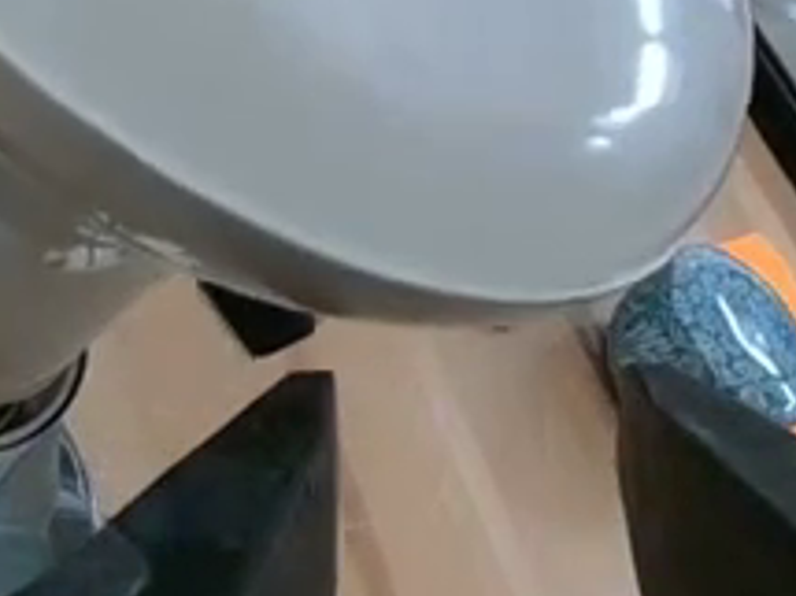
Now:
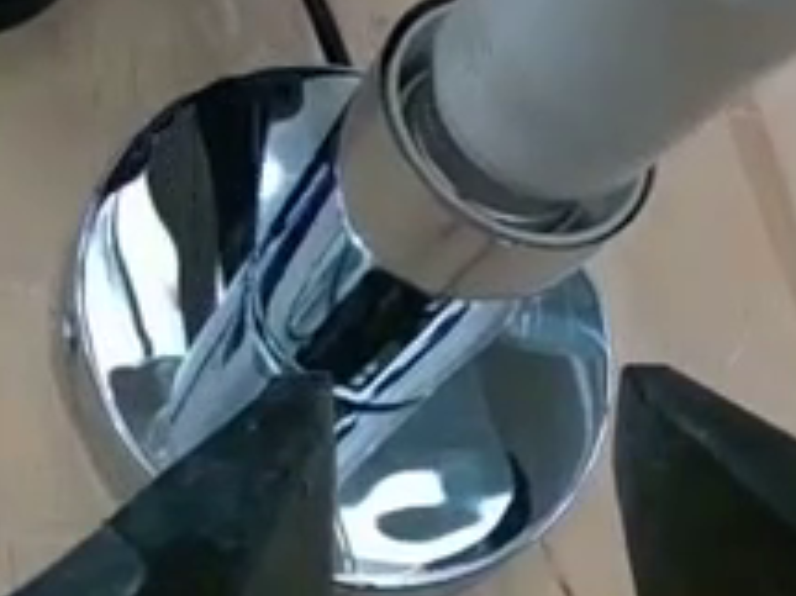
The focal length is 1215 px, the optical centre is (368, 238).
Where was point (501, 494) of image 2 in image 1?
out of view
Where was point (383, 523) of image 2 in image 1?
out of view
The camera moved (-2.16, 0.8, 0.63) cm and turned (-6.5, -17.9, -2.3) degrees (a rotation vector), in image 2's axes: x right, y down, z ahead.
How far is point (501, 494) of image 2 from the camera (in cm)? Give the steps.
Match in image 1: out of view, so can't triangulate
Estimated depth ~ 20.2 cm
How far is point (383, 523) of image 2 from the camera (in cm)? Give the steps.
Match in image 1: out of view, so can't triangulate
Estimated depth ~ 19.1 cm
